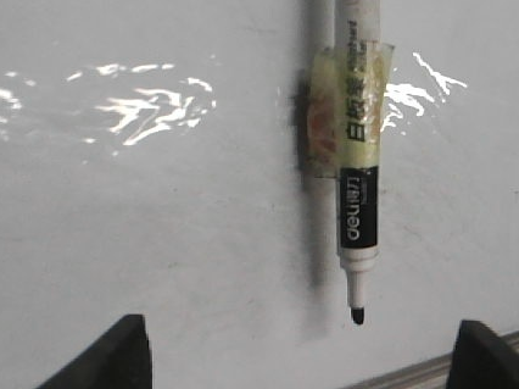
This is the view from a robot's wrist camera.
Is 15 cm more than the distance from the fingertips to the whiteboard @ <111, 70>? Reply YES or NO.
YES
